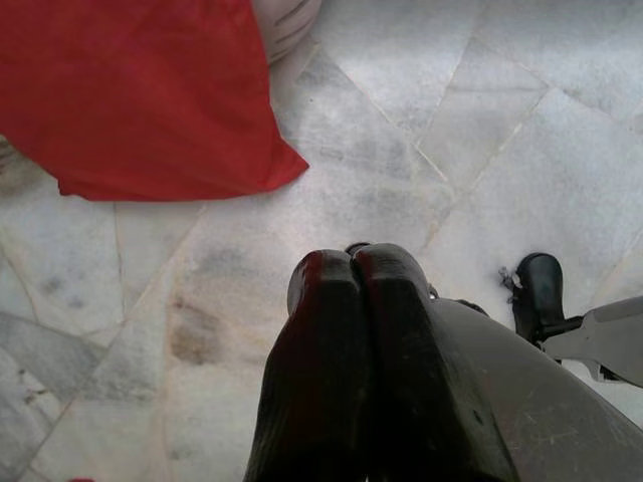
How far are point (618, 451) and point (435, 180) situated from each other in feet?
1.806

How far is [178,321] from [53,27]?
459 mm

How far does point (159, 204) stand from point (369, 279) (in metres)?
0.630

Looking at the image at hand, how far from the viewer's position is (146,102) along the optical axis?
378 mm

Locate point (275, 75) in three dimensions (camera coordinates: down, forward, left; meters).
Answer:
(-0.254, 0.622, 0.069)

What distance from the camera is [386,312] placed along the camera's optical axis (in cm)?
6.7

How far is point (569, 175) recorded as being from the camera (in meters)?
0.610

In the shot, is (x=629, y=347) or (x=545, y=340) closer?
(x=629, y=347)

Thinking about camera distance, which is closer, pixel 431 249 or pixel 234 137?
pixel 234 137

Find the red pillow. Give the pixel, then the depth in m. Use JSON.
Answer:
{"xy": [130, 90], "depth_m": 0.363}

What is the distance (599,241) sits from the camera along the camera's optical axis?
615mm

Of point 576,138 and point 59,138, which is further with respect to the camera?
point 576,138

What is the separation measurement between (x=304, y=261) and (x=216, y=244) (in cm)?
57.1

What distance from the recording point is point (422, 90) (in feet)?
2.012

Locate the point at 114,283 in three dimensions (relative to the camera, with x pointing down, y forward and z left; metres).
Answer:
(0.072, 0.657, 0.337)

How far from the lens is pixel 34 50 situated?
32.5 centimetres

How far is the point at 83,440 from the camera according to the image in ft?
2.234

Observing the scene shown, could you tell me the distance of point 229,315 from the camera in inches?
25.61
